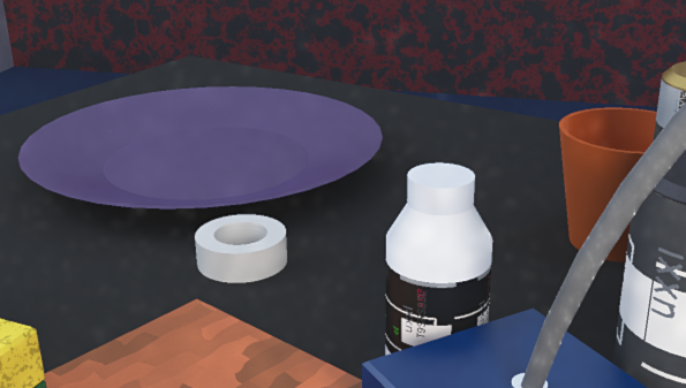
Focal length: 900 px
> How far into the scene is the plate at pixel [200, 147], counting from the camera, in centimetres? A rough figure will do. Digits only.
72
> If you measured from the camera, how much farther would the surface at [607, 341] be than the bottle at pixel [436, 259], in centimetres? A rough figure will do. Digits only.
7
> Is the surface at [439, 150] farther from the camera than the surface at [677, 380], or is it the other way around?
surface at [439, 150]
